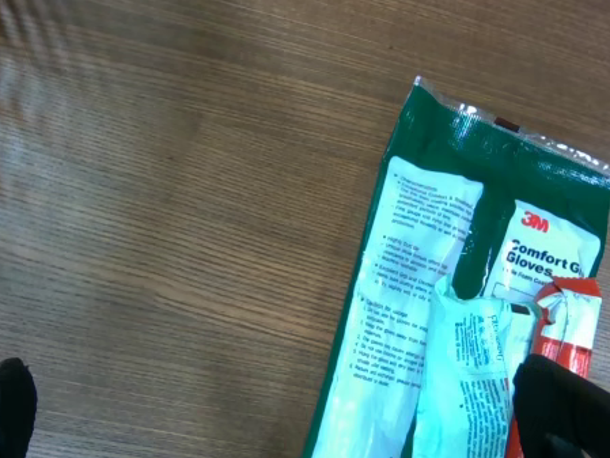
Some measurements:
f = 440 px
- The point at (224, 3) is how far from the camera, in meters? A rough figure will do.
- 0.25 meters
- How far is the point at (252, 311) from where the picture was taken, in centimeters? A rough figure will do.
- 23 centimeters
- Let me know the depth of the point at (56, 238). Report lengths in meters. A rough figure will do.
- 0.21 meters
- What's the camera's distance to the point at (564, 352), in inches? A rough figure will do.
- 8 inches
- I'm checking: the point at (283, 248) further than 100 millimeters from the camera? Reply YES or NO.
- YES
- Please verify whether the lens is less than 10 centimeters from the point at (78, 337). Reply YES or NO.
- NO
